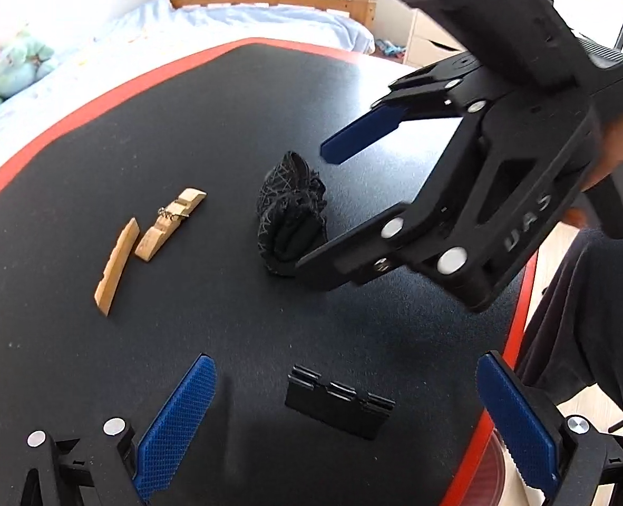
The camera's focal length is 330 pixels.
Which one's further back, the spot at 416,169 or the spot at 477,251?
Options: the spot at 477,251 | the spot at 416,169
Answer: the spot at 416,169
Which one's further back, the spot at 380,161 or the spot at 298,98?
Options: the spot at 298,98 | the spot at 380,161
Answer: the spot at 298,98
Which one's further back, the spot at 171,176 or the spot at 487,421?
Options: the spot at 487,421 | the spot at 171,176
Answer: the spot at 171,176
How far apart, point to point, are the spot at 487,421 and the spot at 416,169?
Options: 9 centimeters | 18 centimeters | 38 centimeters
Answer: 18 centimeters
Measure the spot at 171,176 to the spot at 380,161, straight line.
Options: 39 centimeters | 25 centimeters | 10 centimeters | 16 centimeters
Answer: 16 centimeters
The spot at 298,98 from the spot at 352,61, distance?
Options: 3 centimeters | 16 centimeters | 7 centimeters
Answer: 16 centimeters
